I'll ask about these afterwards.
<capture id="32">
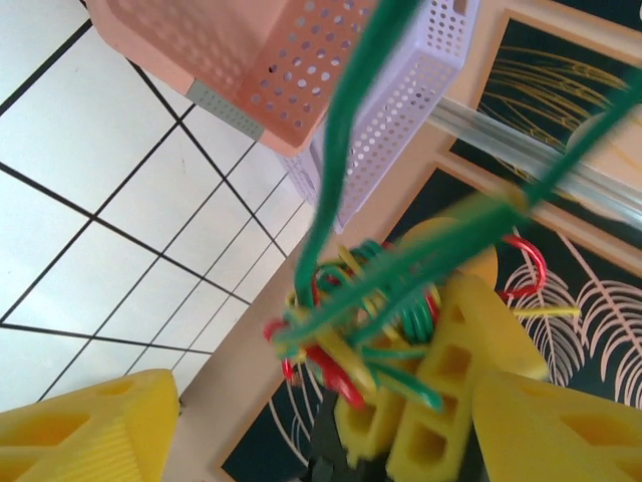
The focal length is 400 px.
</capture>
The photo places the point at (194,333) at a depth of 22 in.
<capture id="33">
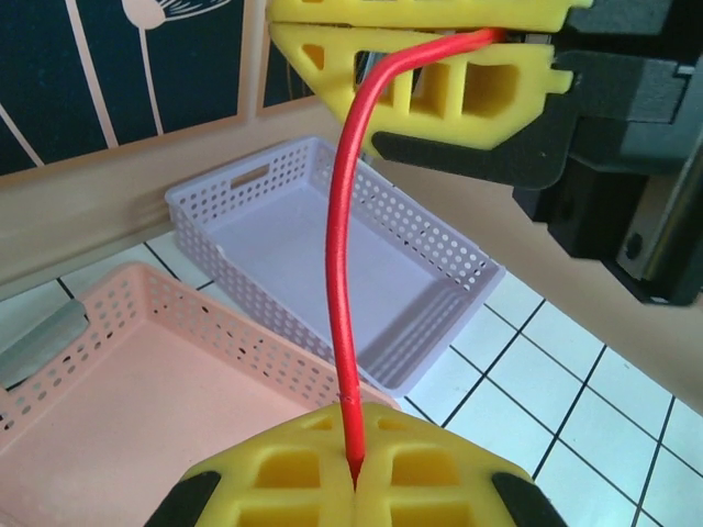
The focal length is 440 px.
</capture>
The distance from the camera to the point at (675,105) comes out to 3 in.
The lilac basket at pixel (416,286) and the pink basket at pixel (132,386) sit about 14 in from each other.
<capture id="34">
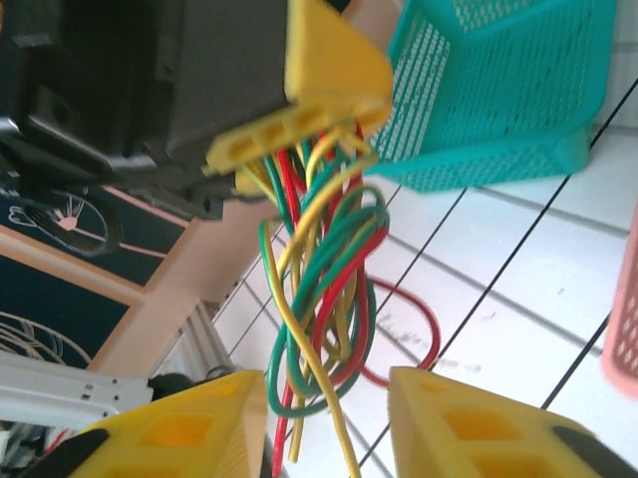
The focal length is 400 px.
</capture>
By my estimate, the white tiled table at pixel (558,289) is 14 in from the camera.
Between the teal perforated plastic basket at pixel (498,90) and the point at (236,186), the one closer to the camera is the point at (236,186).
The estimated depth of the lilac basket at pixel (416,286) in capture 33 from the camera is 23 in.
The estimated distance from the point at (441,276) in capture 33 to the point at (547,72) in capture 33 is 21 in.
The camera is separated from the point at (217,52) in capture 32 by 12 in.
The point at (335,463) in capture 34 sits 16 in from the camera.
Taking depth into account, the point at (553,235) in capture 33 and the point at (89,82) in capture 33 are 18 in apart.
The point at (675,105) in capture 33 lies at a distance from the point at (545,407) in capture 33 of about 20 in.
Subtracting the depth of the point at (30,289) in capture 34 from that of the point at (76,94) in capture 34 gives -21 in.
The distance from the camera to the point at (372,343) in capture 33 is 20 in.
